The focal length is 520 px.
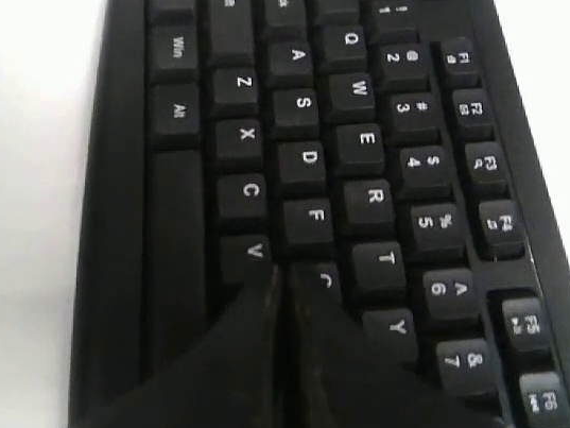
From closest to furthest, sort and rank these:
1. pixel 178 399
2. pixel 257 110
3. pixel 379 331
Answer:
pixel 178 399
pixel 379 331
pixel 257 110

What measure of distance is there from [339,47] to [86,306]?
0.373 ft

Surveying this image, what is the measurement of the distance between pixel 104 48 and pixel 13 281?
0.08m

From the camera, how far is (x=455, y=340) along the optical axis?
146mm

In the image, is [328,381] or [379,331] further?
[379,331]

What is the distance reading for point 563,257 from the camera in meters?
0.16

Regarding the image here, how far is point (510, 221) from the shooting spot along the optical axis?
0.516 ft

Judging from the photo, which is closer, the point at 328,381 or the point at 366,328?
the point at 328,381

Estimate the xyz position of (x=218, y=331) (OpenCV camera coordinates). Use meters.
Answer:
(-0.011, 0.019, 0.085)

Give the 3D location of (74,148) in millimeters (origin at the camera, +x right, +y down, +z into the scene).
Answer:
(-72, -23, 178)

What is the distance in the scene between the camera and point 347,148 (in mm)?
163

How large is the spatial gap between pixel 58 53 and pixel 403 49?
0.12m

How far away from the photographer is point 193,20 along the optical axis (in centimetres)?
17.7

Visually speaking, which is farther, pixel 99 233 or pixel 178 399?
pixel 99 233

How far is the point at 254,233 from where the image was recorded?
0.511 ft

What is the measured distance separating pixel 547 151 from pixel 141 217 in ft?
0.47

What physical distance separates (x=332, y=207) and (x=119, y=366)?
75 mm

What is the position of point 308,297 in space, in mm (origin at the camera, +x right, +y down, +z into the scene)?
(4, 15, 98)

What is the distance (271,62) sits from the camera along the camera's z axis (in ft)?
0.56

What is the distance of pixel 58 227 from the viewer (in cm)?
16.9

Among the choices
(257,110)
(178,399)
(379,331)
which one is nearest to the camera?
(178,399)

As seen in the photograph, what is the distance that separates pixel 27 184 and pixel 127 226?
4.5 centimetres

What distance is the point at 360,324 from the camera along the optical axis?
147 mm
